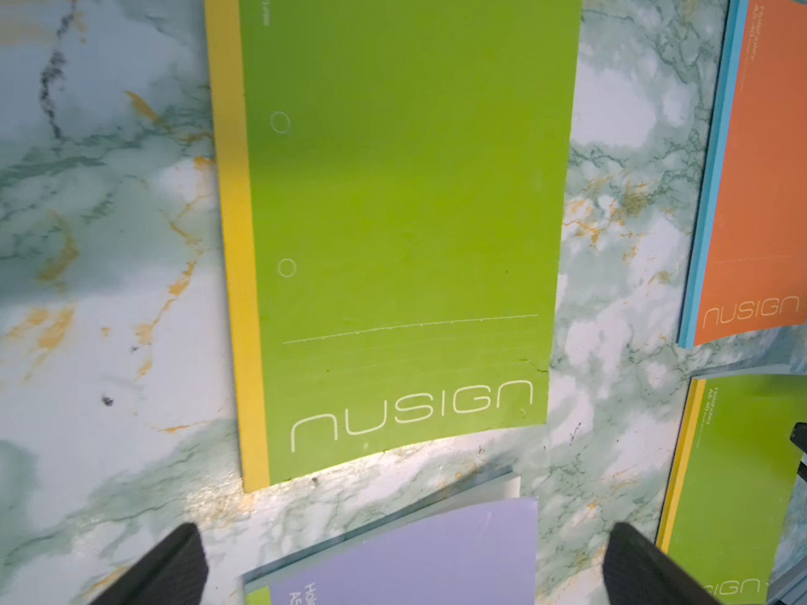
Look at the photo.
Question: Could you estimate how far the lime-green notebook at (395,73) is from the fingertips of the gripper? Give it in inches. Roughly is fine.
Answer: 6

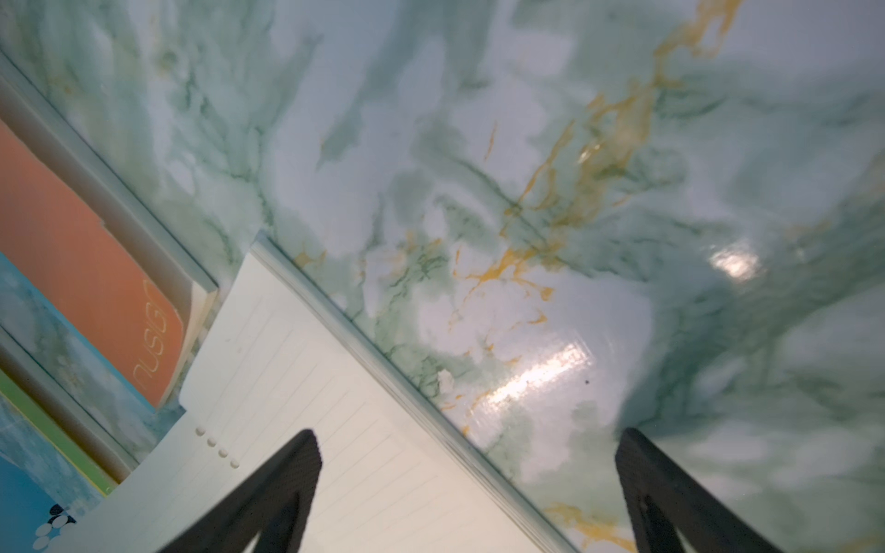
Question: Could you estimate how far the orange notebook at (109,300) is from the fingertips of the gripper? Give it in inches. Roughly is fine.
Answer: 8

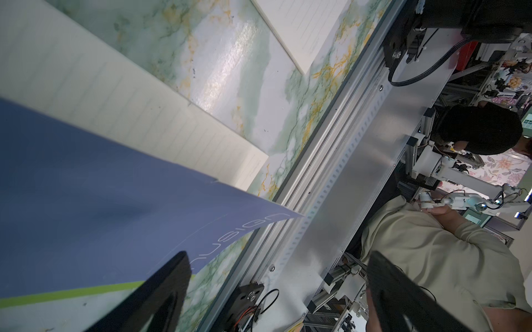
Question: Could you estimate how far the notebook at (65,75) is from the fingertips of the gripper? Give it in inches. Roughly is fine.
Answer: 5

